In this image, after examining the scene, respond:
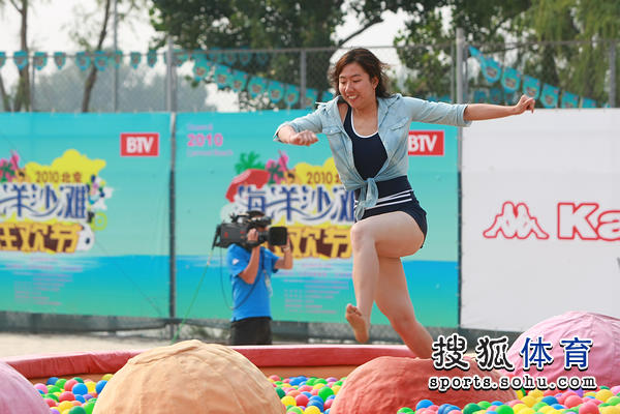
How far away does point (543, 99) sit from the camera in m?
16.3

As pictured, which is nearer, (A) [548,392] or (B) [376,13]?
(A) [548,392]

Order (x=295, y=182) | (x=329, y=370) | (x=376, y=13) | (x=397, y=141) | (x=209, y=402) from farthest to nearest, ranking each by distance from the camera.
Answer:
1. (x=376, y=13)
2. (x=295, y=182)
3. (x=329, y=370)
4. (x=397, y=141)
5. (x=209, y=402)

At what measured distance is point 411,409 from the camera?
21.0 feet

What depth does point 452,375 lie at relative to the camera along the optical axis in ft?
21.5

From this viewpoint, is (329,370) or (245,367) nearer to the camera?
(245,367)

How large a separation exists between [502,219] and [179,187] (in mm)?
3509

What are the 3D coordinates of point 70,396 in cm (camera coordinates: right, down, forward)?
(-122, 97, 769)

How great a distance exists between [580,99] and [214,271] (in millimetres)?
5631

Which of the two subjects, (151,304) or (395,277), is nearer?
(395,277)

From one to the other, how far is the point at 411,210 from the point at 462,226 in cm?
735

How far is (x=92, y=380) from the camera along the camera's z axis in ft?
29.0

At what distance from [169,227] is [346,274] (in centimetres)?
212

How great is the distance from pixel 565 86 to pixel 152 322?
27.3 ft

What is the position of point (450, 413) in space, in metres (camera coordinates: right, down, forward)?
(0.57, 0.84, 6.12)

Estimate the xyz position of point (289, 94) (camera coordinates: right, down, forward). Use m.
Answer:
(-0.23, -1.31, 17.58)

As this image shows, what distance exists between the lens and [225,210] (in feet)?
49.9

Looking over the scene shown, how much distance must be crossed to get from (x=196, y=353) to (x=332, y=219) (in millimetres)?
9031

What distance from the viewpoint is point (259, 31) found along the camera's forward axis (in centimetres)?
2850

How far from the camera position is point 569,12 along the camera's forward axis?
24077 mm

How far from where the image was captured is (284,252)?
12152 millimetres

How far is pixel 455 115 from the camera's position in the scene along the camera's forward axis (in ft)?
22.8

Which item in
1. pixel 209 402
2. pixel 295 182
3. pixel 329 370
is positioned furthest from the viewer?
pixel 295 182
